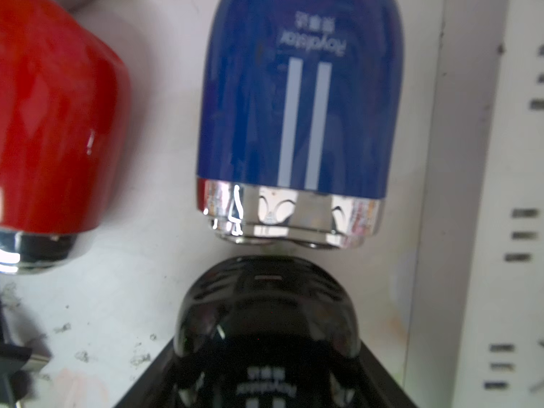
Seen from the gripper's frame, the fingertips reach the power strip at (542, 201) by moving 80 millimeters right, 57 millimeters up and 1 millimeter forward.
